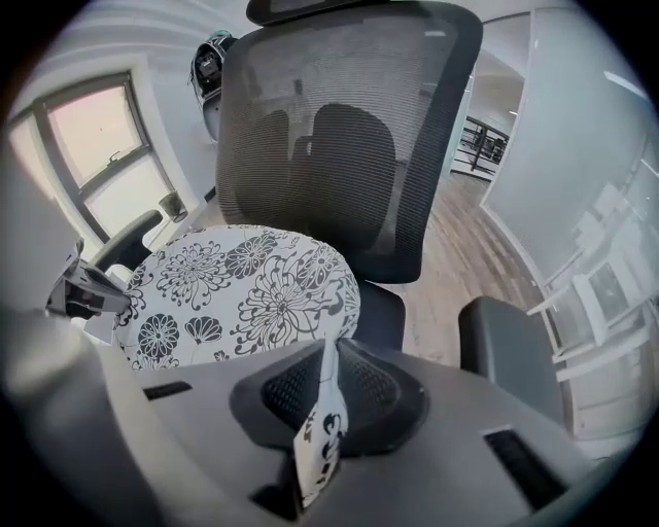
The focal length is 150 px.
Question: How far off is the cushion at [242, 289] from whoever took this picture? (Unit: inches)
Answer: 7.4

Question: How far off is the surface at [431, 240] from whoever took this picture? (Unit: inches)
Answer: 39.9

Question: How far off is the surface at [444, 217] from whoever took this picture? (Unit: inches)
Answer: 46.5

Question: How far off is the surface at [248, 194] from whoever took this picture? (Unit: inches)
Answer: 11.2

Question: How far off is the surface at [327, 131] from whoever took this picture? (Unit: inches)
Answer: 7.5

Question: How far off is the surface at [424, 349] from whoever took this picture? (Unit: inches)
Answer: 23.4

